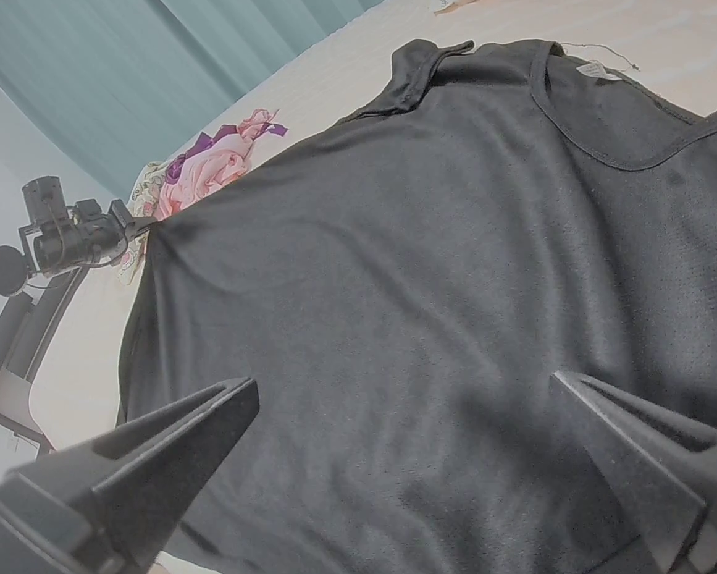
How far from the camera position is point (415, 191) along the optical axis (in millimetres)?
231

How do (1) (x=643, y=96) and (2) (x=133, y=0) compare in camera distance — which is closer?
(1) (x=643, y=96)

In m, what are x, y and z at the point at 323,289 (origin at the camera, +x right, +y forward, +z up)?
(-0.025, 0.239, -0.002)

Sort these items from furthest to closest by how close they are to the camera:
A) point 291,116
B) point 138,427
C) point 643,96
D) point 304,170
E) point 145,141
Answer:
1. point 145,141
2. point 291,116
3. point 304,170
4. point 643,96
5. point 138,427

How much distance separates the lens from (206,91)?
1.555 meters

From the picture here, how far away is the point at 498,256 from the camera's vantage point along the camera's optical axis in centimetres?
16.2

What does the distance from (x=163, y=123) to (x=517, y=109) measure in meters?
2.304

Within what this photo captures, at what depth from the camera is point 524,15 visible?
0.280 m

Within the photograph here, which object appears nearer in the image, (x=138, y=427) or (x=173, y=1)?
(x=138, y=427)

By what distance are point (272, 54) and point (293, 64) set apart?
57.3 cm

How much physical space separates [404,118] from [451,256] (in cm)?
18.7

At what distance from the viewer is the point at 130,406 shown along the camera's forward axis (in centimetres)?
31.0

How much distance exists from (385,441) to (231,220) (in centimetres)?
33.0

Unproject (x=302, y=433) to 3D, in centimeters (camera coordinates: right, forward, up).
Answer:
(-3.3, 18.7, -8.7)

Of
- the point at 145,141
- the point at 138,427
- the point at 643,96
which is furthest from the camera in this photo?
the point at 145,141

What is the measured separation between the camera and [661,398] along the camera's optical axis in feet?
0.282

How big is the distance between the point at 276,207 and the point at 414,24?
0.463 metres

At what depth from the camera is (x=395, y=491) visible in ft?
0.447

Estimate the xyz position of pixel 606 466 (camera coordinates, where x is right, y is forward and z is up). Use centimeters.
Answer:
(6.1, 6.5, -5.0)

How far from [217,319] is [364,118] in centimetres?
26.8

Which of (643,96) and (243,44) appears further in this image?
(243,44)

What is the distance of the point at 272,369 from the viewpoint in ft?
0.756

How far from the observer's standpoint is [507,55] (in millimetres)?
219
